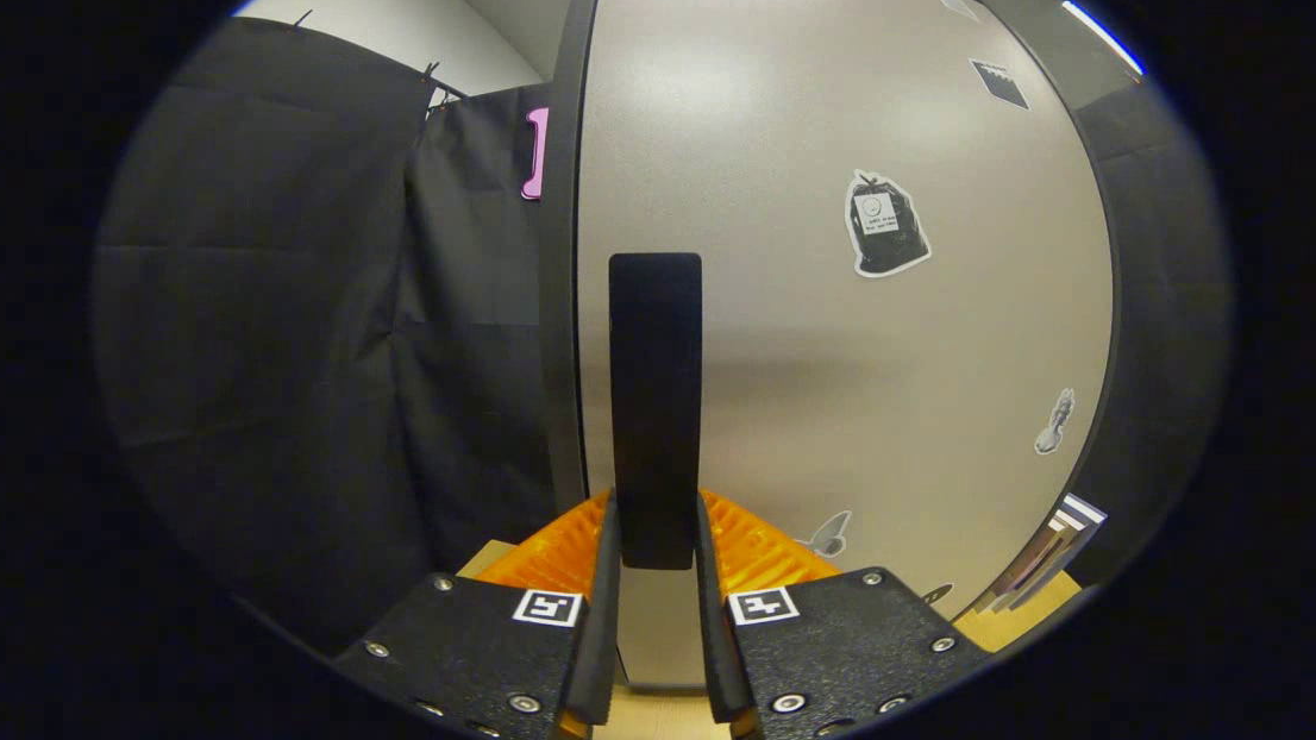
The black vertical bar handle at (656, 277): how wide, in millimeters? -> roughly 27 mm
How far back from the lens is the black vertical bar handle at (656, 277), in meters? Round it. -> roughly 0.11 m
